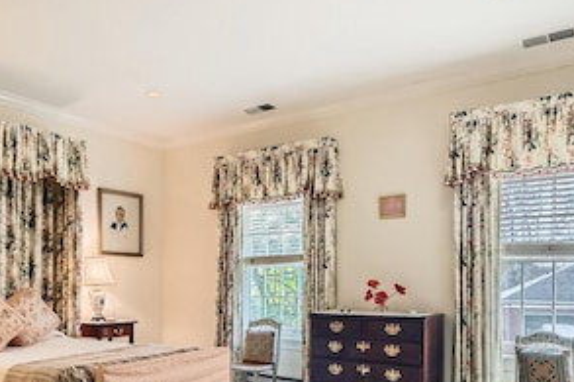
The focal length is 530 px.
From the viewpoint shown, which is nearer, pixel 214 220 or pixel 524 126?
pixel 524 126

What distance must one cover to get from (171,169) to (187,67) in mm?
2152

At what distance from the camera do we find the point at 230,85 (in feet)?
15.1

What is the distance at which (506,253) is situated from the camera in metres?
4.09

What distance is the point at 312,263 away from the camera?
4890 mm

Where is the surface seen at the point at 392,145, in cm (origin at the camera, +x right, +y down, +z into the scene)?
(92, -35, 472)

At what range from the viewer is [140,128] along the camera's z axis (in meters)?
5.76

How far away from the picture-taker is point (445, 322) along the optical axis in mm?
4216

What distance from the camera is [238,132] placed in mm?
5706

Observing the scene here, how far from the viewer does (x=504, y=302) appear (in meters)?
4.04

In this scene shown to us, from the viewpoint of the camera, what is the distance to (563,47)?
154 inches

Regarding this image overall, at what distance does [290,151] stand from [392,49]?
152 centimetres

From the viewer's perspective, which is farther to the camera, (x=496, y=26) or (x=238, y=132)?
(x=238, y=132)

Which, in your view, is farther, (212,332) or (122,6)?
(212,332)

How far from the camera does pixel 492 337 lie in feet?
12.7

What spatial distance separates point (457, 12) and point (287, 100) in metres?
1.88

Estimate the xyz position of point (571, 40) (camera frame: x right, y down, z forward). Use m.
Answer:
(1.92, -0.98, 3.82)

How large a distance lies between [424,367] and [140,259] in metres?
3.37

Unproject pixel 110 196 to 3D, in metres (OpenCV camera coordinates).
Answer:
(-1.86, 0.10, 5.56)

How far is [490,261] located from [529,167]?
737 mm

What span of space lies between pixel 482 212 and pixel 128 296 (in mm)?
3698

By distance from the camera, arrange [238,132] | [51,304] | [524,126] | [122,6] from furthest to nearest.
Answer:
[238,132] > [51,304] > [524,126] > [122,6]

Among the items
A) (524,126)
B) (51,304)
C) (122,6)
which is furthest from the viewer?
(51,304)
